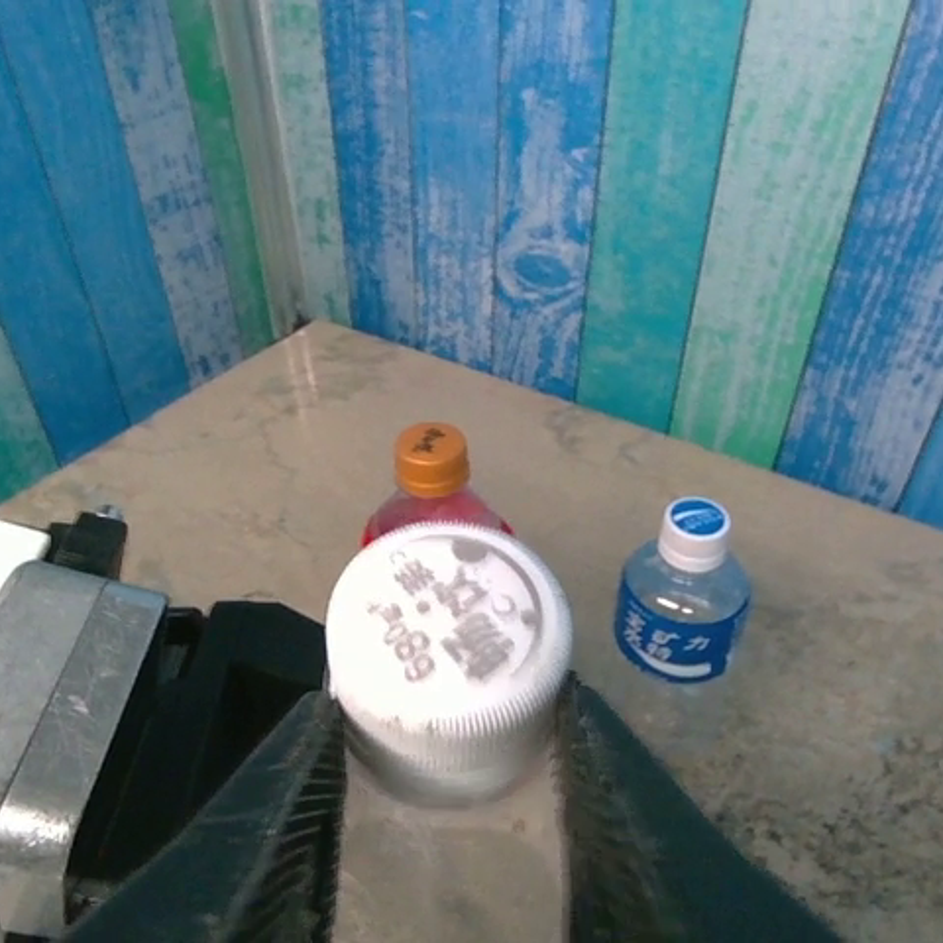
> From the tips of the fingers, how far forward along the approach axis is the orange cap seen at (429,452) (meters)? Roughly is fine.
0.21
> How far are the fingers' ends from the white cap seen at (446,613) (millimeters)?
16
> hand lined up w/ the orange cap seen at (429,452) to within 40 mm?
No
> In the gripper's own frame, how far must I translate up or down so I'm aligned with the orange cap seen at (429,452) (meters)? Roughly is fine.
0.06 down
